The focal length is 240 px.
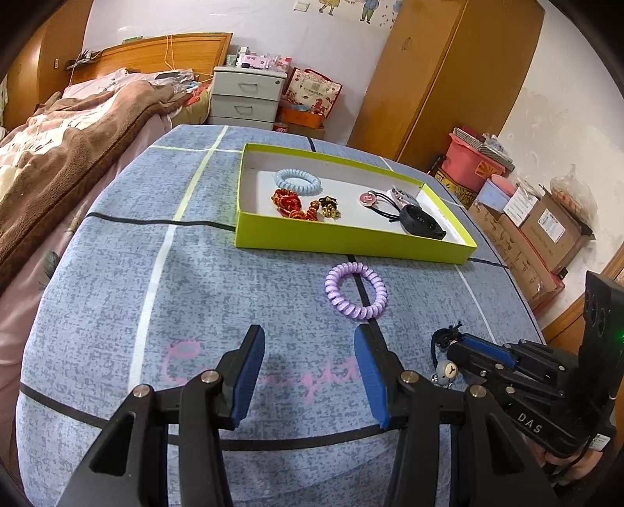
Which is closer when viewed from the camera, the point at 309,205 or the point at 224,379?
the point at 224,379

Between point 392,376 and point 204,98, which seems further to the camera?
point 204,98

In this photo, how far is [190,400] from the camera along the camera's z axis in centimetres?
6.1

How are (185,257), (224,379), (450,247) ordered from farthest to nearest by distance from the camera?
(450,247) > (185,257) > (224,379)

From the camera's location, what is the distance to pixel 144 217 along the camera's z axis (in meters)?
0.172

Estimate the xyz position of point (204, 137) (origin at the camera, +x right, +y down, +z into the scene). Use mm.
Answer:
(-163, -205, 311)

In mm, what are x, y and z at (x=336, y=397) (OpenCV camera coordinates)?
(17, 75, 126)

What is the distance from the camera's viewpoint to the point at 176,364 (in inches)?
4.39

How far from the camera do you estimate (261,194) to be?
23.7 centimetres

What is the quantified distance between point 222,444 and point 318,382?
0.066 meters

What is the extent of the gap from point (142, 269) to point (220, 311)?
67 mm

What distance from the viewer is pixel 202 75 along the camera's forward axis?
1.053 meters

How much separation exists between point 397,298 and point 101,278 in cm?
23.2

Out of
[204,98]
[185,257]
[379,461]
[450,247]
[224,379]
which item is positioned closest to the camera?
[224,379]

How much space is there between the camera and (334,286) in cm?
17.6

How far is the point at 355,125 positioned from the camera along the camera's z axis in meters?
1.571

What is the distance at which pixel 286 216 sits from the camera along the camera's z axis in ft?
0.726

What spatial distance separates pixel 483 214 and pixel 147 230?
902 mm

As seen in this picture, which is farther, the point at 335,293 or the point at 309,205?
the point at 309,205

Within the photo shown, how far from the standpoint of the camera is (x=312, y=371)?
13.5 cm

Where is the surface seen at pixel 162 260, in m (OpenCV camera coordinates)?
(-0.105, -0.006, 0.151)

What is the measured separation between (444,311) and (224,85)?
4.490ft

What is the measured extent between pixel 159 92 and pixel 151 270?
48.97 inches
